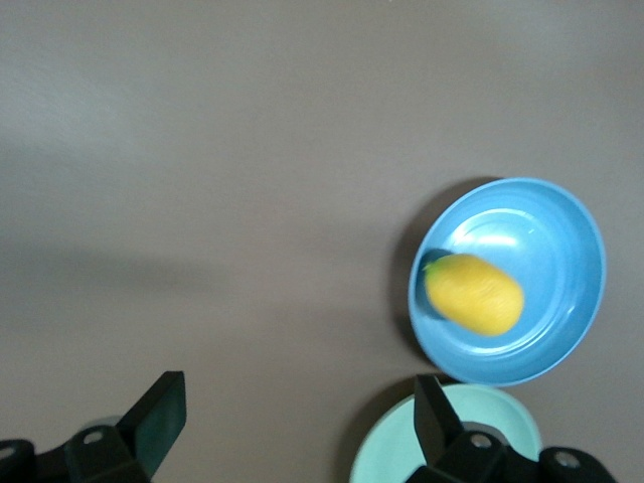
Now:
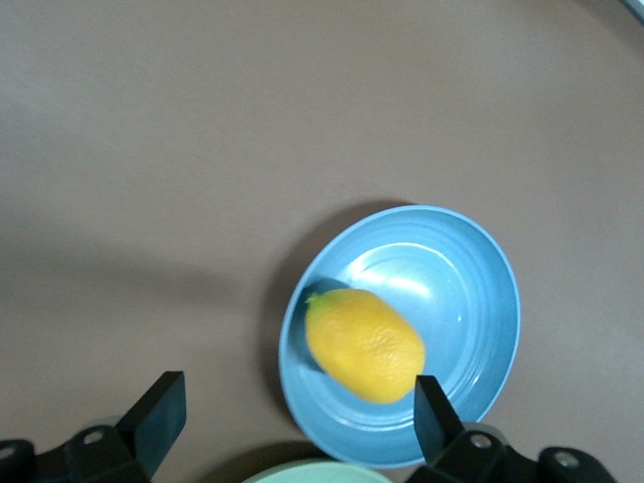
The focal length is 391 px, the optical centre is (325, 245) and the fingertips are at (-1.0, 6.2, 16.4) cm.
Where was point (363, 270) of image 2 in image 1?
[463, 236]
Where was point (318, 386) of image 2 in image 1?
[443, 330]
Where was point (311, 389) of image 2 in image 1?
[438, 333]
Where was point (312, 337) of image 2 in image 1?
[433, 295]
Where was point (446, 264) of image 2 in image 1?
[531, 220]
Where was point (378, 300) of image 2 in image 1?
[479, 259]
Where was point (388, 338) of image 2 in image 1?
[492, 287]
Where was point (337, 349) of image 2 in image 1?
[454, 300]
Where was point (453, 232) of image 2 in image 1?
[534, 195]
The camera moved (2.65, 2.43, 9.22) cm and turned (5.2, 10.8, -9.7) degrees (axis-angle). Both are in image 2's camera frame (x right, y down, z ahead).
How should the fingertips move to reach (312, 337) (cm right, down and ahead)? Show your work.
Match in image 1: (433, 295)
Lens distortion: small
Without the rotation = (433, 295) rotated by (-5.2, -10.8, 9.7) degrees = (346, 341)
Disparity in x = 346 − 312 = 34 px
Pixels from centre = 346 − 325 = 21 px
Depth = (focal length × move right − pixels from centre × move ahead) ÷ disparity = (391 × 2.65 − 21 × 9.22) ÷ 34 = (1036.15 − 193.62) ÷ 34 = 842.53 ÷ 34 = 24.8 cm
Right of the camera = (x − centre x) × depth ÷ focal length = (312 − 325) × 24.8 ÷ 391 = -0.8 cm
Down from the camera = (y − centre y) × depth ÷ focal length = (337 − 245) × 24.8 ÷ 391 = 5.8 cm
From the fingertips = (right, down, depth) − fingertips = (-0.8, 5.8, 24.8) − (-1.0, 6.2, 16.4) = (0.2, -0.4, 8.4) cm
Between the fingers? no
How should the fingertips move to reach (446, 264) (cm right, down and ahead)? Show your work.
Match in image 1: (531, 220)
Lens distortion: small, but there's too little parallax to triangulate reliably
Depth by eye ≈ 30.6 cm
Right of the camera = (x − centre x) × depth ÷ focal length = (446 − 325) × 30.6 ÷ 391 = 9.5 cm
Down from the camera = (y − centre y) × depth ÷ focal length = (264 − 245) × 30.6 ÷ 391 = 1.5 cm
From the fingertips = (right, down, depth) − fingertips = (9.5, 1.5, 30.6) − (-1.0, 6.2, 16.4) = (10.5, -4.7, 14.2) cm
Between the fingers? no
